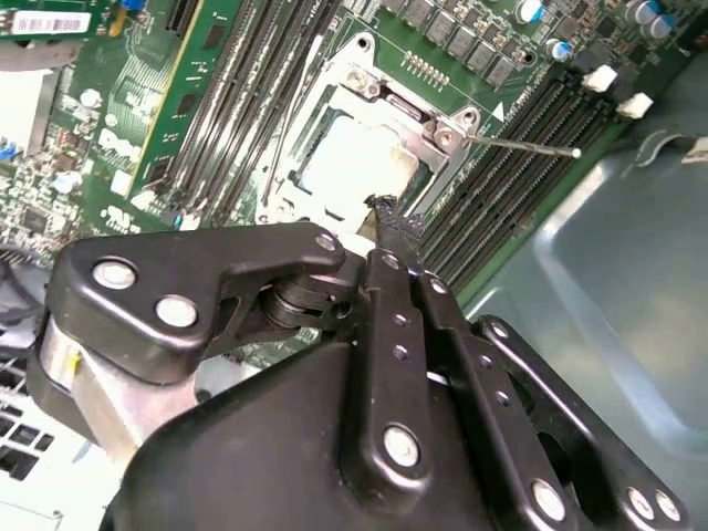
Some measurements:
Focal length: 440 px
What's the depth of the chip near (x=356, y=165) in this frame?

About 7.9 inches.

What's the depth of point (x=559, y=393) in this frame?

About 4.1 inches.

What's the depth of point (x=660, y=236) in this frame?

About 6.2 inches.

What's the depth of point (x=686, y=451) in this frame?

About 4.5 inches.

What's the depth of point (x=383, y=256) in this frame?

About 4.9 inches.

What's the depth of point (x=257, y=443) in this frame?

About 2.4 inches.

